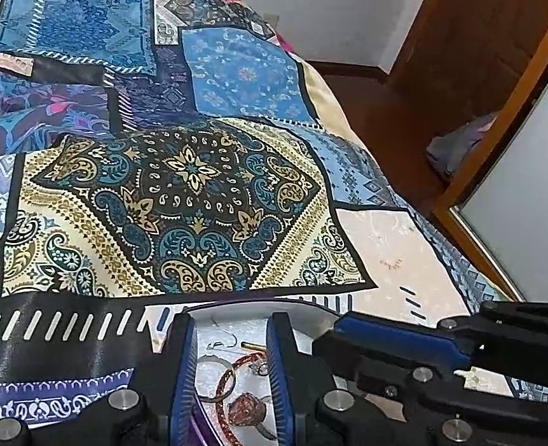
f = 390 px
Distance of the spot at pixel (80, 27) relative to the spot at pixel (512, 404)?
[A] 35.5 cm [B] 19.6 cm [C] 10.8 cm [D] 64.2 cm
D
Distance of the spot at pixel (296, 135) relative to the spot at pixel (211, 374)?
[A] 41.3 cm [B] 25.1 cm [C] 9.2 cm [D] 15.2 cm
B
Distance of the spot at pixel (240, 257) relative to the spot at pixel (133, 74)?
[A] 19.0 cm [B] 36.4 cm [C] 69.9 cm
B
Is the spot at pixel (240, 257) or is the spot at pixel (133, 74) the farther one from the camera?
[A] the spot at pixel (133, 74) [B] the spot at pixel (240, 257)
A
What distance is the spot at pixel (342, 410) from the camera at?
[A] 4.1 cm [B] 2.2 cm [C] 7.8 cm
C
